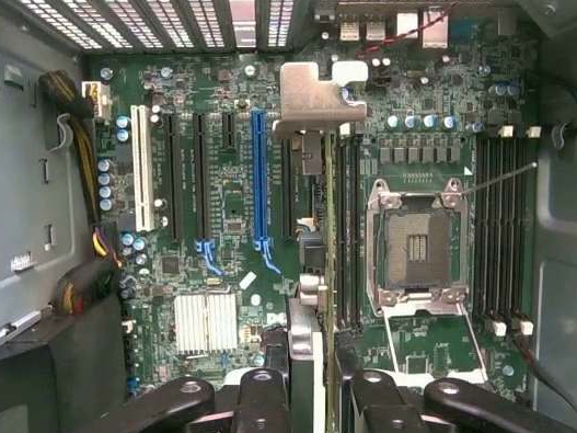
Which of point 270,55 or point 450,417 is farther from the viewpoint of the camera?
point 270,55

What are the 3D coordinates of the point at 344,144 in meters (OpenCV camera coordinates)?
(0.040, -0.052, 0.308)

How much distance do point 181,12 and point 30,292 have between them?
0.168 m

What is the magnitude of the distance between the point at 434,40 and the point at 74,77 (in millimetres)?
239

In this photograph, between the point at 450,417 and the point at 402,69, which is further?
the point at 402,69

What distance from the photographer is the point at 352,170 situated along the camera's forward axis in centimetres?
31.1

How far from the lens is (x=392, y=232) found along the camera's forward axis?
1.043 ft

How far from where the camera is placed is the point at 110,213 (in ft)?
0.997

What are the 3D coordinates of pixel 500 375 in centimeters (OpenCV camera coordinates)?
(16.6, 12.4, 33.6)

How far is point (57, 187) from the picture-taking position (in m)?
0.260

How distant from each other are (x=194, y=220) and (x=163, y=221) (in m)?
0.022

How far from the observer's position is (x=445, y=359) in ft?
1.088

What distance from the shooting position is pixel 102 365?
0.257 metres

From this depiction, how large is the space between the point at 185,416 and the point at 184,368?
240 millimetres

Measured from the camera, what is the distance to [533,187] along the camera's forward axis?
1.062 ft

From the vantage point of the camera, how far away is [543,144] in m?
0.316
